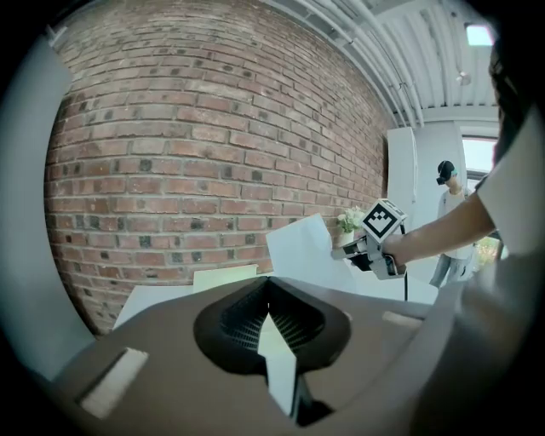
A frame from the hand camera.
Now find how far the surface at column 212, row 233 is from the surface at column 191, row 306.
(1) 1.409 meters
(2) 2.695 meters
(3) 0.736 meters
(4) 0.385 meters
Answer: 4
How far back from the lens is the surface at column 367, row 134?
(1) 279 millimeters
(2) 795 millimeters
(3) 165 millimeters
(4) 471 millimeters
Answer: 2
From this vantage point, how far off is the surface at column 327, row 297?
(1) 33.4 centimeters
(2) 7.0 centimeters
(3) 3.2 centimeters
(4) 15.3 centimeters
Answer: 2
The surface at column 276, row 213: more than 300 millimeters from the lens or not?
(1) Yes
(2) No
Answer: 1
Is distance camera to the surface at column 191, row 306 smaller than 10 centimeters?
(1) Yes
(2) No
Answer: 1
